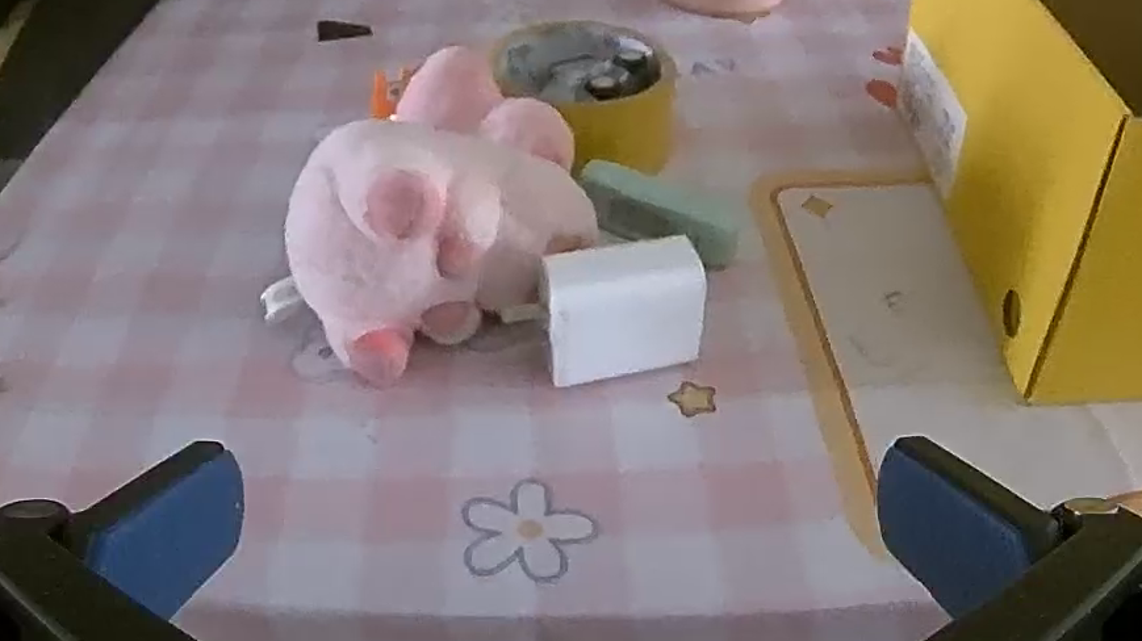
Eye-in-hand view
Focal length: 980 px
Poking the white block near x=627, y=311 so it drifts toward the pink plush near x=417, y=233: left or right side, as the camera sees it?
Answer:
Right
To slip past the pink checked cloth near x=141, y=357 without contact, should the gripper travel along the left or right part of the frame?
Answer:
Right
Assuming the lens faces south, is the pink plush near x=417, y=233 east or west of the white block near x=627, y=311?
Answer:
East
